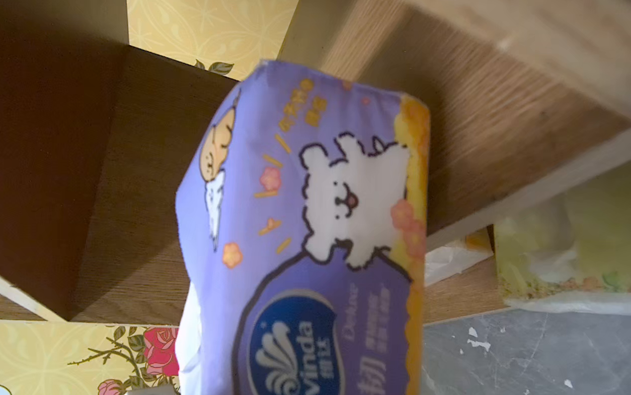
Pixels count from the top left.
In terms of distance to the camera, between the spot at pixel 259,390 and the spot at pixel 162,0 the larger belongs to the spot at pixel 162,0.
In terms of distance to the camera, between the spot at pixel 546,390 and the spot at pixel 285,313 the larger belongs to the spot at pixel 546,390.
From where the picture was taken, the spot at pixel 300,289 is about 7.4 cm away.
